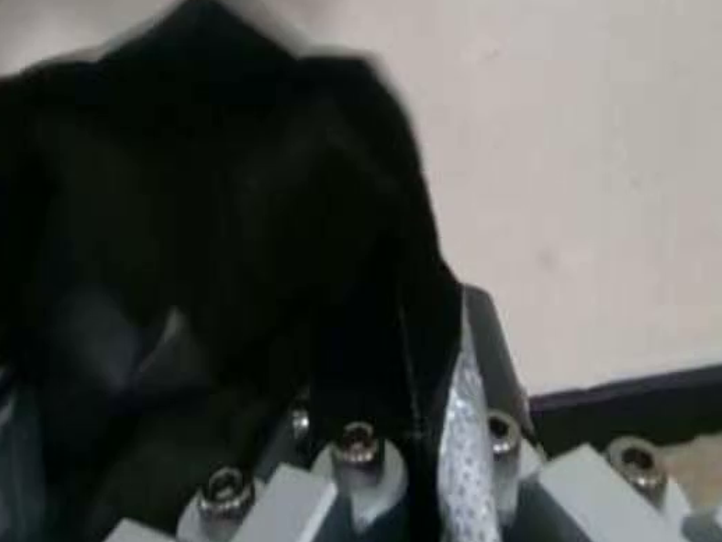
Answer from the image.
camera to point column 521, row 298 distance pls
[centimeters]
About 51.5cm.
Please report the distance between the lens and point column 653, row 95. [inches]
About 17.1in.
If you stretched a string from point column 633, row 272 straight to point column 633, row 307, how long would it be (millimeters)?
About 27mm.
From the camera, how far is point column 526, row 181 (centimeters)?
About 46.6cm.
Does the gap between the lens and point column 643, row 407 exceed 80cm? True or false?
False.
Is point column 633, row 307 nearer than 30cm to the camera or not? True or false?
False.
